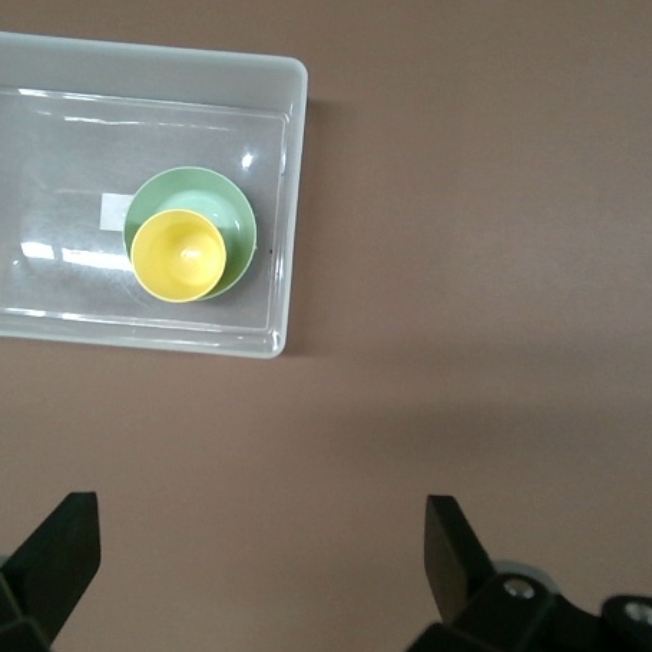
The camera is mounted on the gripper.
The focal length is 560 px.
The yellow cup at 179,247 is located 355 millimeters from the end effector's fingertips.
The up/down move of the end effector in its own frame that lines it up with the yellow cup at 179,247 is 96 millimeters up.
